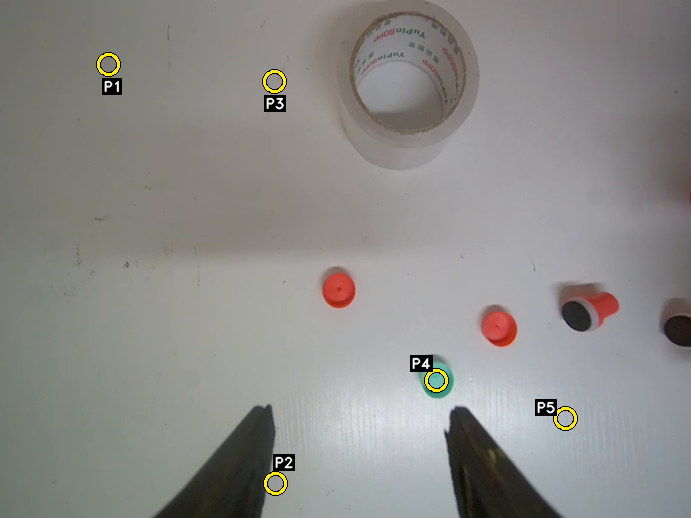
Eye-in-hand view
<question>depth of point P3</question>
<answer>0.244m</answer>
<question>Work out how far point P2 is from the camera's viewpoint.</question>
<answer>0.235m</answer>
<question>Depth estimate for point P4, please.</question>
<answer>0.231m</answer>
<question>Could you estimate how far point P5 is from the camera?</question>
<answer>0.229m</answer>
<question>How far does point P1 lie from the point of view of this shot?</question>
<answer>0.249m</answer>
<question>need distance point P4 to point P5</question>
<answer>0.112m</answer>
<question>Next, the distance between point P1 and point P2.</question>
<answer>0.348m</answer>
